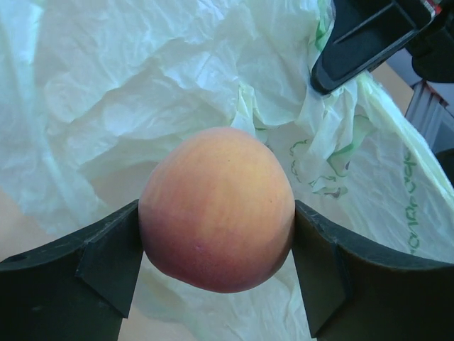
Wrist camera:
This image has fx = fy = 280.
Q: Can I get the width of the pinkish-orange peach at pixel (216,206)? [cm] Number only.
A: 7.1
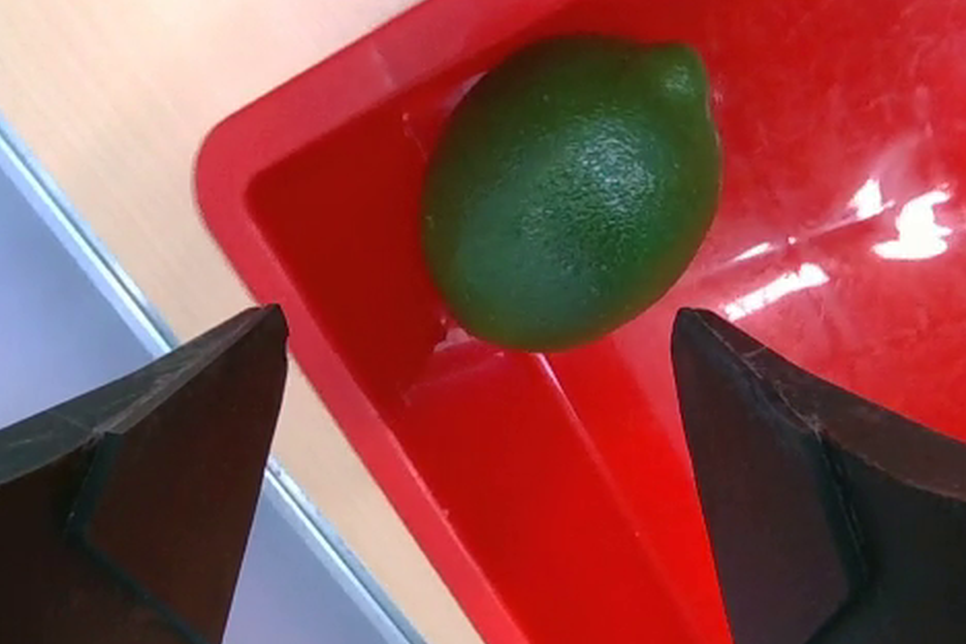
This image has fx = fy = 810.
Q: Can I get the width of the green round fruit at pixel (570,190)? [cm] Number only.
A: 6.8
